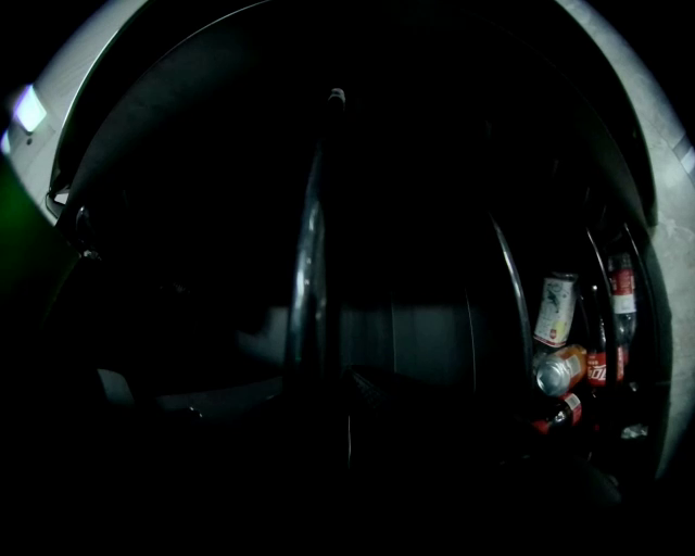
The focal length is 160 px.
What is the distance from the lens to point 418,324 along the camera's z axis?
253 millimetres

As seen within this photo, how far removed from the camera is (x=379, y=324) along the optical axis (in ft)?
0.844

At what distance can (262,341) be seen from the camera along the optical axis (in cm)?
25.0

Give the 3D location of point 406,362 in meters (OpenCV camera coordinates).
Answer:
(0.093, 0.128, 0.232)

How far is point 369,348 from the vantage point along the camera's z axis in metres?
0.243

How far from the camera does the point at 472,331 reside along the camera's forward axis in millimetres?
239

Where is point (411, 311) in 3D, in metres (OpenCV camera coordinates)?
(0.106, 0.052, 0.261)

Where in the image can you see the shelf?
(307, 250)

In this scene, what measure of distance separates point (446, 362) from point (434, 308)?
91 mm

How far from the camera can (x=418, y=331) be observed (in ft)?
0.816

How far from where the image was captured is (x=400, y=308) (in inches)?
10.35

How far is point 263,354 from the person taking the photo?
0.245 metres
